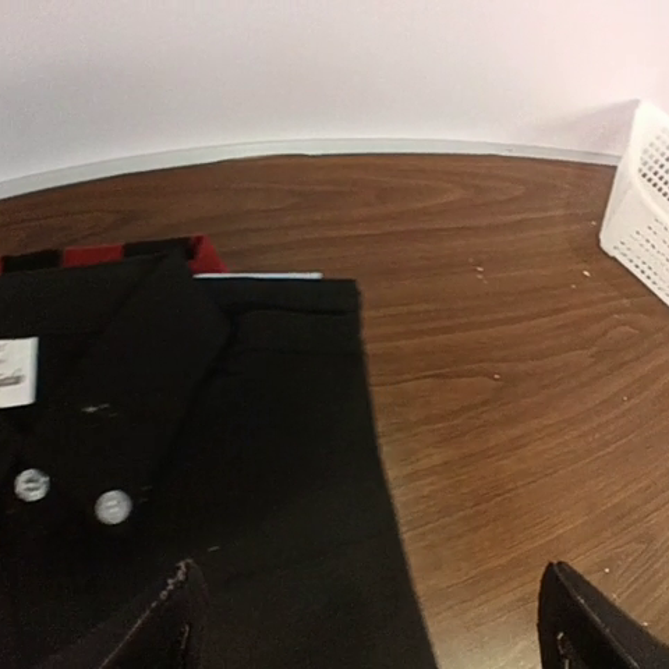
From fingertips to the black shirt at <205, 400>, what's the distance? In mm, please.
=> It's 98 mm.
